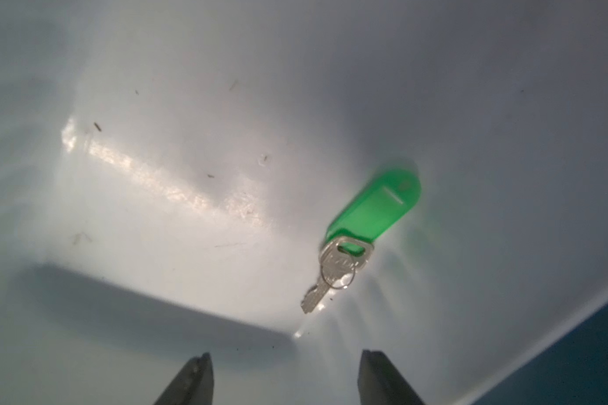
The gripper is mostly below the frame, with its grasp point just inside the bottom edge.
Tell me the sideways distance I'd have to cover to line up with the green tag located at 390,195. right 0.042 meters
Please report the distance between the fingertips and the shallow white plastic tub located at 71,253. 0.103 meters
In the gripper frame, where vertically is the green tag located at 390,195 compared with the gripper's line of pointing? up 0.040 meters
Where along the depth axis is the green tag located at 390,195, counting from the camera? 0.125 meters
